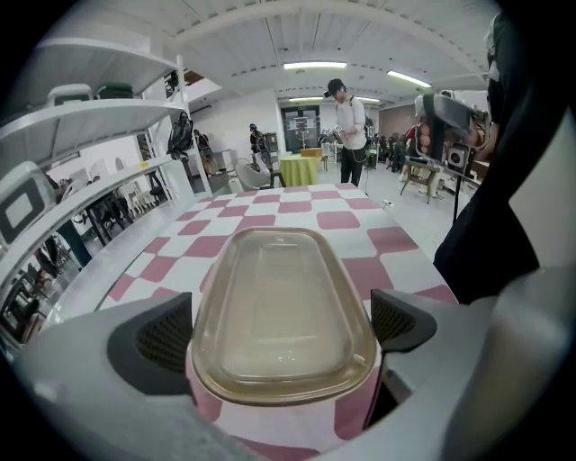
[request] Can you tell how far the surface at <294, 275> is from the camera?
[reply] It's about 13.7 centimeters away.
[request] What's the distance from my viewpoint to the container at pixel <279, 306>?
[reply] Looks like 11.7 centimeters.
